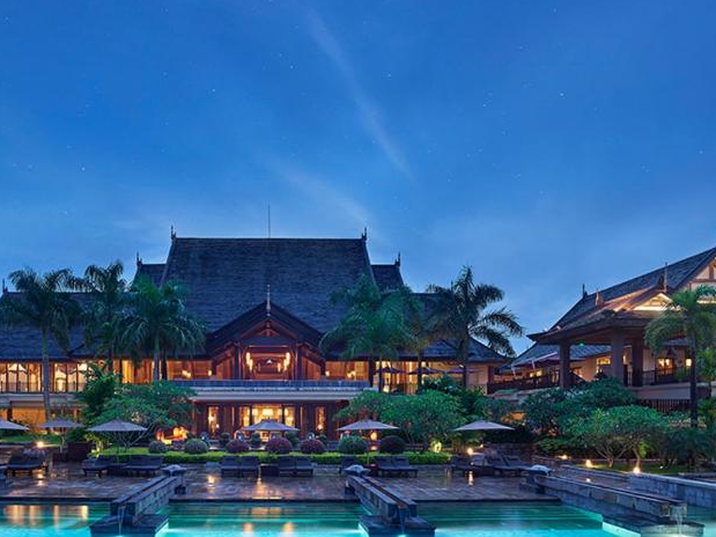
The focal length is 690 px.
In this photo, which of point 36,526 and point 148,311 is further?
point 148,311

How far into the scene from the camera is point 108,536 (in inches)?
595

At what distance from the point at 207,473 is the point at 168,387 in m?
7.25

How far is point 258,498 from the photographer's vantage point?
19.5 meters

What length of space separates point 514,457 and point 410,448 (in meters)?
5.65

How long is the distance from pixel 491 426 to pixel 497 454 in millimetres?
1841

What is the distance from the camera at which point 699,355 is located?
1224 inches

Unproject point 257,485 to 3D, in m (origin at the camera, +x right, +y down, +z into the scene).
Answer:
(-3.38, 7.28, 22.62)

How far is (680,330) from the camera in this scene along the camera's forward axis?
95.3 ft

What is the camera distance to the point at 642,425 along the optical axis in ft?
84.7

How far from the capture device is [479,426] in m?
28.6

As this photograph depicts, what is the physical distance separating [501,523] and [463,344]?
24.0 metres

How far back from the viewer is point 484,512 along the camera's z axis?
63.6 ft

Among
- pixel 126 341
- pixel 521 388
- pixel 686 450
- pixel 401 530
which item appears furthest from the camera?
pixel 521 388

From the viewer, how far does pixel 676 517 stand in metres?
17.0

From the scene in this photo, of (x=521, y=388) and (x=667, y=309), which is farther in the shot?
(x=521, y=388)

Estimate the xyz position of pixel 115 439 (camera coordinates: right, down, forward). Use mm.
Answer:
(-11576, 8147, 31557)

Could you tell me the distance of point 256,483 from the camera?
76.5 ft

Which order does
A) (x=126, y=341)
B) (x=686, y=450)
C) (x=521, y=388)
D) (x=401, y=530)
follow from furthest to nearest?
(x=521, y=388)
(x=126, y=341)
(x=686, y=450)
(x=401, y=530)

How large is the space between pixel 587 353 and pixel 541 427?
1406 cm

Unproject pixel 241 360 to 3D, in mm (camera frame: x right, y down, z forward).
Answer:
(-7549, 5944, 43749)

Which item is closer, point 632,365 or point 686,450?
point 686,450

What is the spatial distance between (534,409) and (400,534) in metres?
19.1
